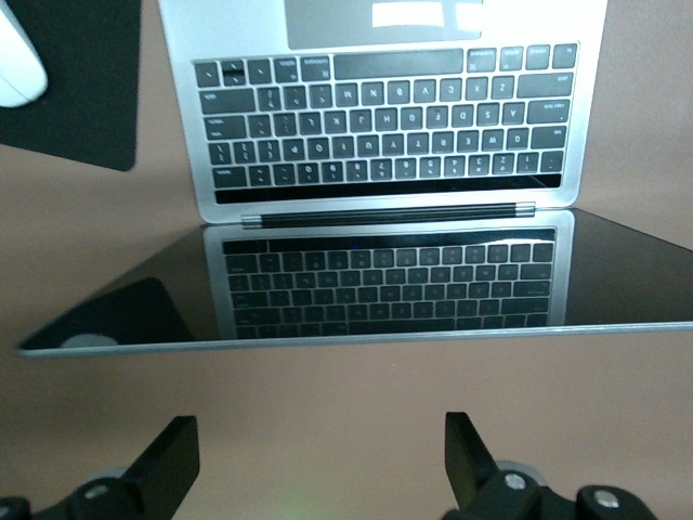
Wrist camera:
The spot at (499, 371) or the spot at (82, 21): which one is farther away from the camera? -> the spot at (499, 371)
